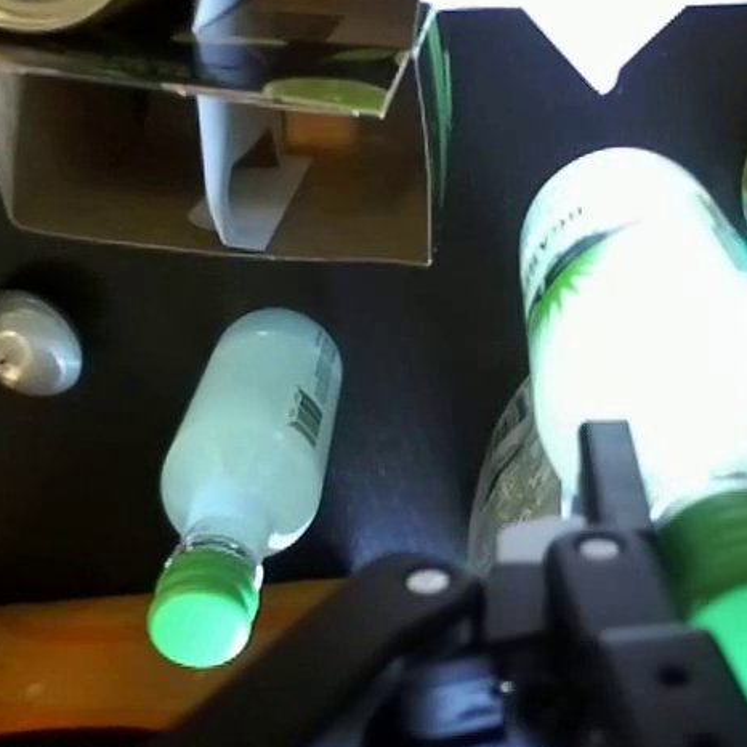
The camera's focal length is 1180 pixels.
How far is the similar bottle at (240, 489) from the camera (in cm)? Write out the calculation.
Physical size ≈ 4.7 cm
Edges: (166, 456), (311, 522)
Size in pixels = √((311 − 166)² + (522 − 456)²) = 159 px
Distance = focal length × physical size / size in pixels = 1180 × 4.7 / 159 = 34.9 cm
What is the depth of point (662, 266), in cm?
21.0
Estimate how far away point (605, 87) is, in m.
0.411
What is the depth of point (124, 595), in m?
0.493
